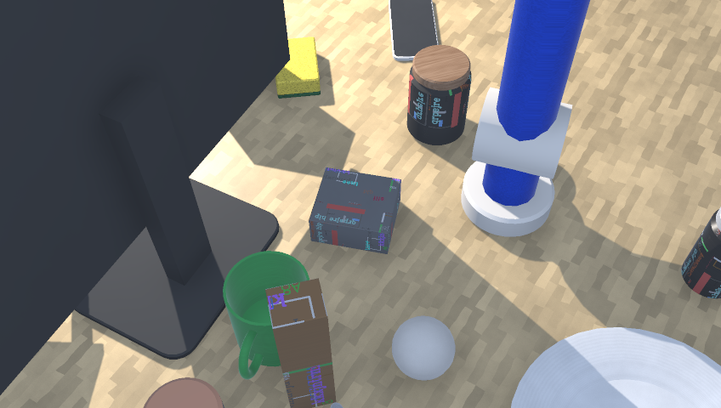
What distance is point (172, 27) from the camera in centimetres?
69.0

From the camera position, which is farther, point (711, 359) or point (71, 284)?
point (711, 359)

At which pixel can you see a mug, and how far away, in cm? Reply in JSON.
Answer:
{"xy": [254, 305], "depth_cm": 83.4}

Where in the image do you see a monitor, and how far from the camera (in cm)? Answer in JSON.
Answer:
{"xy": [124, 165], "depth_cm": 68.9}

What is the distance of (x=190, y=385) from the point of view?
0.663 metres

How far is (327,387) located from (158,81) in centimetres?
34.5

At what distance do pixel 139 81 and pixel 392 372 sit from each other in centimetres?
39.7

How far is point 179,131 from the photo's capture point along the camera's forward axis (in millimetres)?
766

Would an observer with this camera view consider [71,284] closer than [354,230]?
Yes

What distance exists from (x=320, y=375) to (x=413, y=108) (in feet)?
1.298

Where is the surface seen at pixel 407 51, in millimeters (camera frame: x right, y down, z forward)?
(71, -229, 1094)

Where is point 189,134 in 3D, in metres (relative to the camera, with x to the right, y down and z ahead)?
(-0.185, -0.075, 0.785)

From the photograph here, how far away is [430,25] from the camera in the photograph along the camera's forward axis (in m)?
1.130

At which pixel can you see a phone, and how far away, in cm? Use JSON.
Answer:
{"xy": [411, 27], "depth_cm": 112.8}

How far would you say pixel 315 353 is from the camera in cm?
66.7

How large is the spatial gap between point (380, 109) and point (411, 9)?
0.722 ft

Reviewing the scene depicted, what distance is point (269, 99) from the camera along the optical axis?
41.18 inches

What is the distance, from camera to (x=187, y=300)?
833mm

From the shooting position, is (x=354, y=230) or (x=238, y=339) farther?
(x=354, y=230)

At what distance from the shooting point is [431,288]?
0.850 meters

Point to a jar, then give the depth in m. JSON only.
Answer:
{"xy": [439, 94], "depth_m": 0.908}
